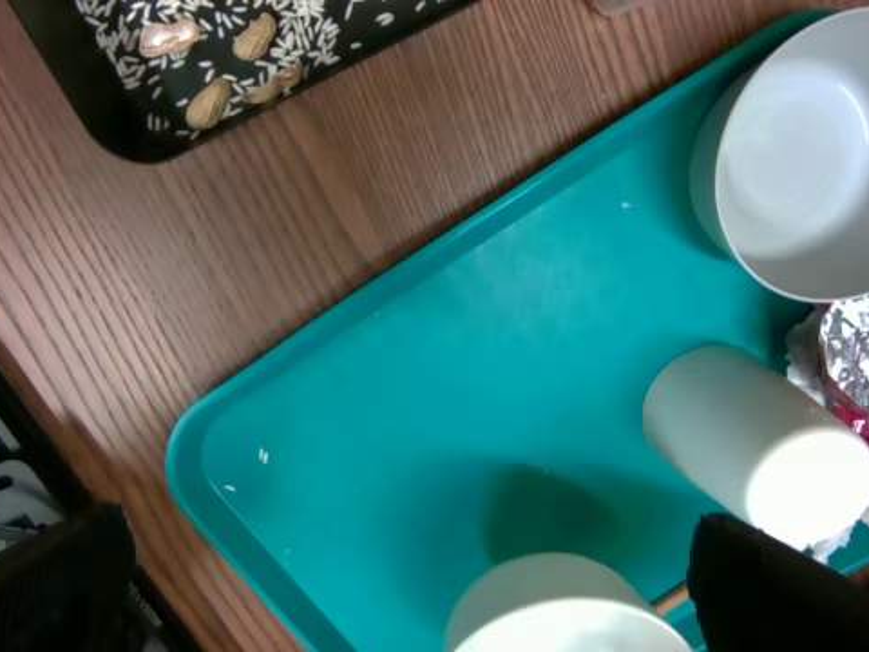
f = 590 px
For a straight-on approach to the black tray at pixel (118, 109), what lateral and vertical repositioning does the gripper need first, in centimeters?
left 13.0 / up 4.5

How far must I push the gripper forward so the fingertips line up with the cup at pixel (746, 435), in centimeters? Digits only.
13.7

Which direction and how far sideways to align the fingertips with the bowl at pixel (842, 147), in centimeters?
right 21.1

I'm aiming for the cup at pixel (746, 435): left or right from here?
right

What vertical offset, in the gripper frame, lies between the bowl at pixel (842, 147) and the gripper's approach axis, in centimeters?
up 2.5

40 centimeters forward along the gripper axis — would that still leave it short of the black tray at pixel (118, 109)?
no

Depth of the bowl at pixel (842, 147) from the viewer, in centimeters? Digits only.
28.7

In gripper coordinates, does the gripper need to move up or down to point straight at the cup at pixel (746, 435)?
down

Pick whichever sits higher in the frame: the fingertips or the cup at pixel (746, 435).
the cup at pixel (746, 435)

